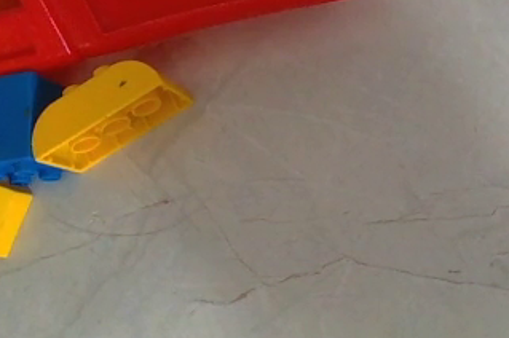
Q1. Which way should the small yellow lego at 117,106 slide to reach the farther side edge of the photo, right or left?
A1. right

Q2. Splitting the image down the middle, would the left piece hold more or less of the small yellow lego at 117,106 than the right piece?
A2. more

